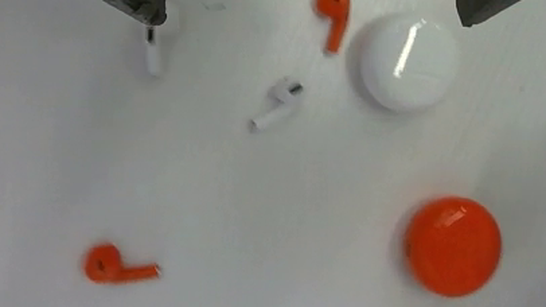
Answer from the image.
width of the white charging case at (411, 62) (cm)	4.7
